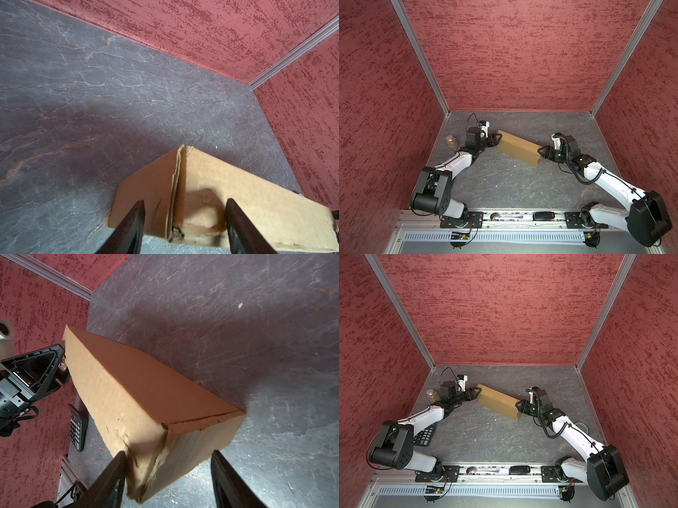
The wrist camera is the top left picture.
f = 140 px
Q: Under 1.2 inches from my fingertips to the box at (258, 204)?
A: no
